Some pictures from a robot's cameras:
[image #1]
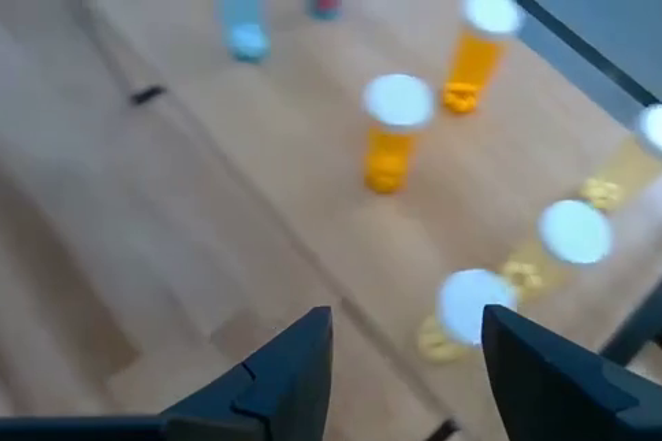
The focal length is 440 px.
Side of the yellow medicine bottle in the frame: right.
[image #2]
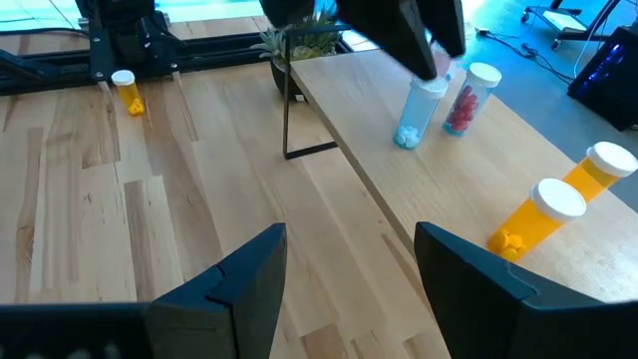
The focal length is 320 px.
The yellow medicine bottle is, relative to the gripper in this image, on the left.
